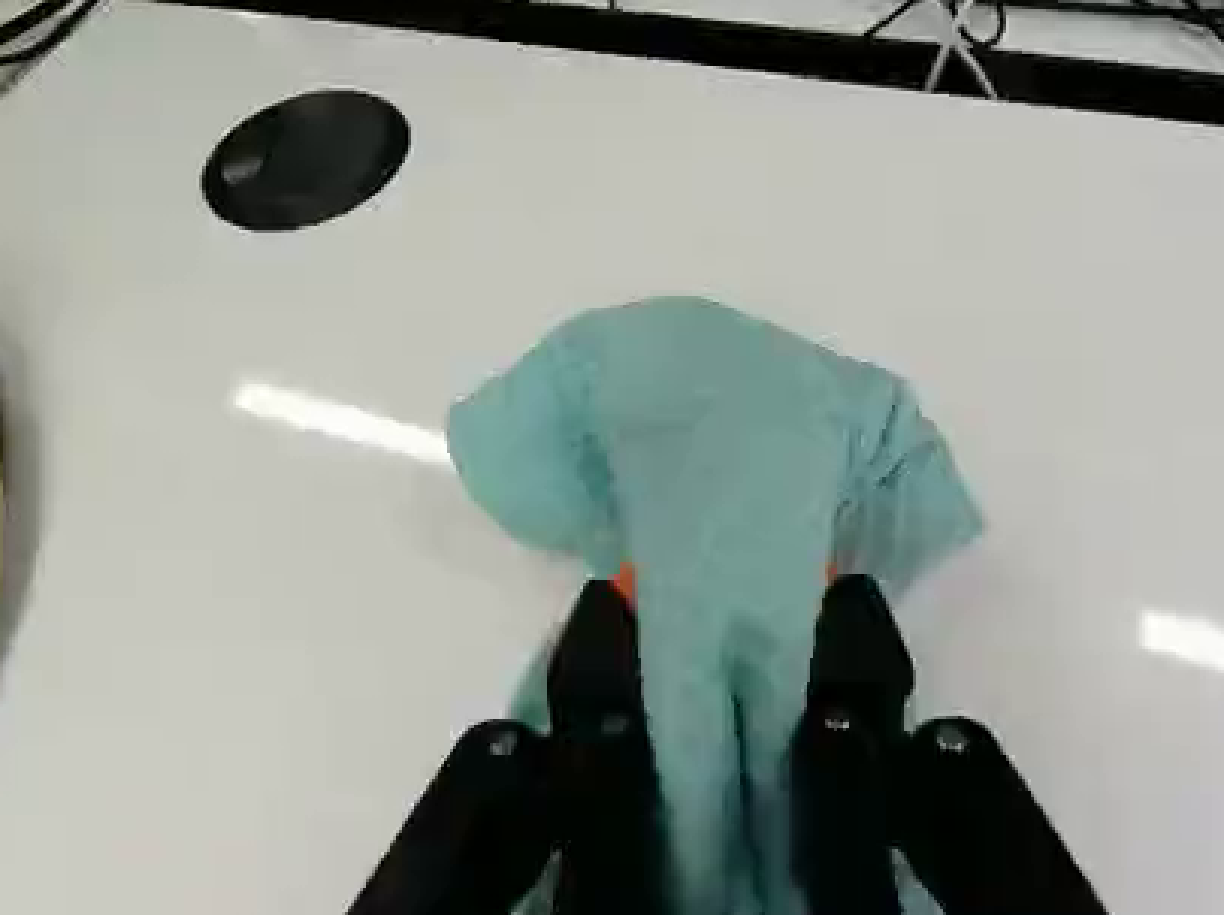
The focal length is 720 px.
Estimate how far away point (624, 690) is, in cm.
12.6
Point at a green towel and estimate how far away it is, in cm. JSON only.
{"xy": [720, 436], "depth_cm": 15.0}
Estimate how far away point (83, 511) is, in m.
0.23
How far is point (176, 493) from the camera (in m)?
0.23
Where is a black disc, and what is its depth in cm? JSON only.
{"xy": [309, 158], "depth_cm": 30.4}
